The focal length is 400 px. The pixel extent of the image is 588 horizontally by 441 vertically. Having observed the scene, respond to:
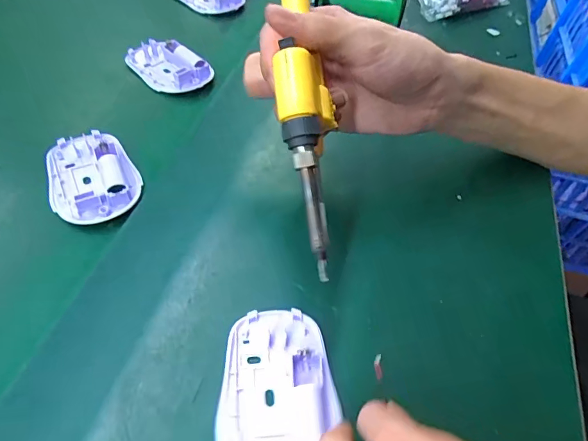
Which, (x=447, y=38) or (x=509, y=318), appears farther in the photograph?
(x=447, y=38)

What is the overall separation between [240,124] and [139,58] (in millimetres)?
141

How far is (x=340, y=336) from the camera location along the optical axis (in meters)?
0.243

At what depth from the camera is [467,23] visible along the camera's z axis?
486 mm

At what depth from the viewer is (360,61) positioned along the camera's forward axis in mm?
223

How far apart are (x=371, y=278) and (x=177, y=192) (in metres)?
0.156

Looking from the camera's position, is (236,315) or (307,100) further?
(236,315)

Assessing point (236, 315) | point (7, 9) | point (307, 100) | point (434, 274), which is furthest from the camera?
point (7, 9)

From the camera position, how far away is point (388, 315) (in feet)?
0.835

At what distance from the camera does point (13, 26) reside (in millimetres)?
480

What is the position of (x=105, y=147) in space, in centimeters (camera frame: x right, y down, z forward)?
(-14.6, -5.7, 31.1)

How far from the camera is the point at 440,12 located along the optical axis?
47.4 cm

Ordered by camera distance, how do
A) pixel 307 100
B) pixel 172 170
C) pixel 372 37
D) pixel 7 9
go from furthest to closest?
pixel 7 9 > pixel 172 170 > pixel 372 37 > pixel 307 100

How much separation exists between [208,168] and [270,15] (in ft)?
0.474

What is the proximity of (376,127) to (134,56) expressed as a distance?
10.41 inches

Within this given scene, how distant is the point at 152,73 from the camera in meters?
0.384

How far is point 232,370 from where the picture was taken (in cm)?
22.2

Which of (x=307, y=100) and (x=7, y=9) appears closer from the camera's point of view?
(x=307, y=100)

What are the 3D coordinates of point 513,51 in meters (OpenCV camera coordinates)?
(0.245, -0.189, 0.448)

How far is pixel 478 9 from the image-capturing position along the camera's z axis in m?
0.491

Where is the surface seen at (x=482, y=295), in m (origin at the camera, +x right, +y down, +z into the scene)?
(0.125, 0.050, 0.266)

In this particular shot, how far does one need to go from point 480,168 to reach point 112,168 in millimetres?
293

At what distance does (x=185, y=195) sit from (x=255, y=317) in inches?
4.51
